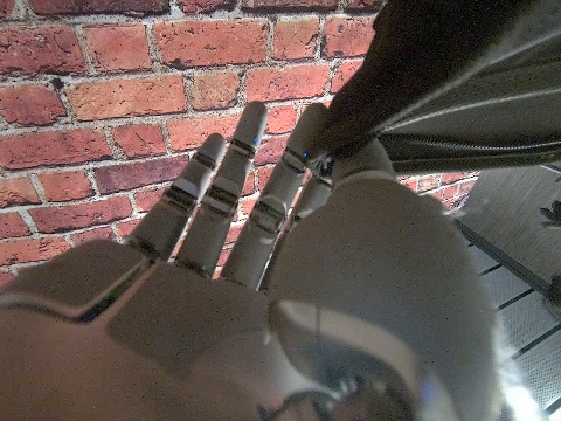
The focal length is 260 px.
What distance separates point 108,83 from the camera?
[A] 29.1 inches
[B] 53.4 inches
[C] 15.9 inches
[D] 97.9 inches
C
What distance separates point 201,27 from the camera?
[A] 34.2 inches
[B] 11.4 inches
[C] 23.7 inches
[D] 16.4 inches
D
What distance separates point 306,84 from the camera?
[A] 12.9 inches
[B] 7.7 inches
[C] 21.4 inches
C
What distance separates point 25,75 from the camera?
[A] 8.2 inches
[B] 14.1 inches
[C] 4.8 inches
B
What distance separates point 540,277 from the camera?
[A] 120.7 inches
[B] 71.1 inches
B
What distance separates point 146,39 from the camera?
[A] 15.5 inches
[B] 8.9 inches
A
